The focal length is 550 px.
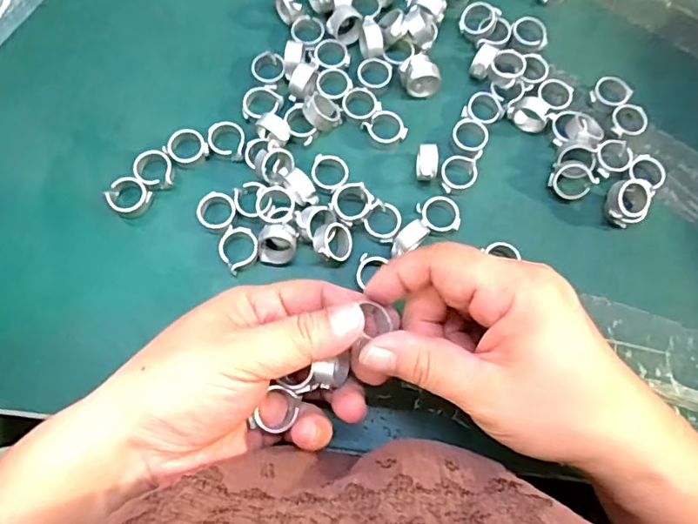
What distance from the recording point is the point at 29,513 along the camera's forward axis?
203 millimetres

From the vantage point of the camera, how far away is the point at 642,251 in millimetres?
312

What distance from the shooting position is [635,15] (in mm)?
356

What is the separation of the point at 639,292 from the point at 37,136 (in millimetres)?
352

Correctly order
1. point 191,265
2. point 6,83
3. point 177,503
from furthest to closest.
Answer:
point 6,83, point 191,265, point 177,503

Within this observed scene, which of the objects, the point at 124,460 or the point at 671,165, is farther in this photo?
the point at 671,165

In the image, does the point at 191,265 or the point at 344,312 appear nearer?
the point at 344,312

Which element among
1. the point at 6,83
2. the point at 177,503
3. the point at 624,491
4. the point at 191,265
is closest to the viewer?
the point at 177,503

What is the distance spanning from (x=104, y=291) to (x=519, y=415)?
219mm

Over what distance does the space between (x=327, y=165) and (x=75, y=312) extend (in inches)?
6.21

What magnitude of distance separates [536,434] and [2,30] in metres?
0.37

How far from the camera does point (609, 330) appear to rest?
299 millimetres

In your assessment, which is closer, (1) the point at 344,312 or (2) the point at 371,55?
(1) the point at 344,312

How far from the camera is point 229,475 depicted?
0.21m

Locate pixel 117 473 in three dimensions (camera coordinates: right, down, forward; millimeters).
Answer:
(-88, 80, 208)

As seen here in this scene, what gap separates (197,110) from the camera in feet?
1.07

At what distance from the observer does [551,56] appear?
1.135 feet

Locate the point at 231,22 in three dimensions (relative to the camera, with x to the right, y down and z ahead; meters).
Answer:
(-0.074, -0.151, 0.347)

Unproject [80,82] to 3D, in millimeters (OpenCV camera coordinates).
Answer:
(-162, -108, 331)

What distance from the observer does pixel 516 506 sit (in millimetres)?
191

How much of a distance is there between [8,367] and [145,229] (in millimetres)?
98

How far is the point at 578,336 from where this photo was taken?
0.20 meters

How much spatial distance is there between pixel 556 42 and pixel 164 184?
25.8 cm
